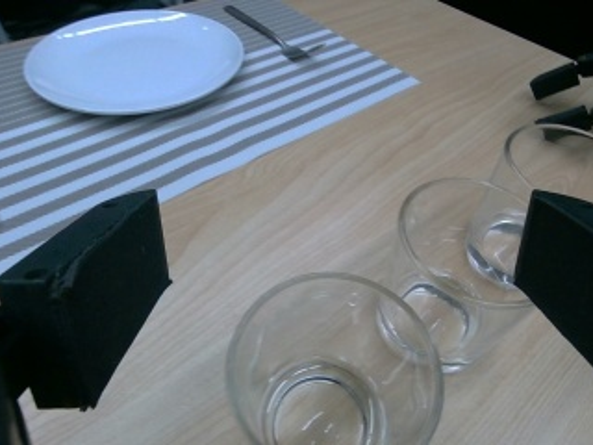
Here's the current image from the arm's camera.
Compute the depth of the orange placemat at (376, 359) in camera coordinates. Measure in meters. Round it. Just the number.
orange placemat not visible
Between the spot at (367, 26) and the spot at (227, 127), how far is it, in meters? Round it. Just the number.
0.26
Any white plate in view?
yes
What's nearer the camera in this picture, the spot at (158, 63) or the spot at (39, 427)?
spot at (39, 427)
Check whether the camera can see a fork.
yes
Please tell me the depth of the striped placemat at (206, 130) as seen from the camera. Measure in meters. Round it. Just the number.
0.35
